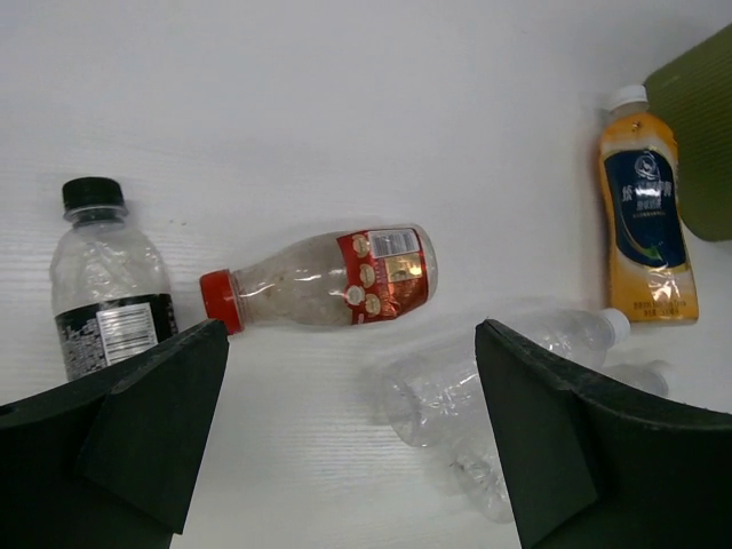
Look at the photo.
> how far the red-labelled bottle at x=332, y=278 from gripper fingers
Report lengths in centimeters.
12.3
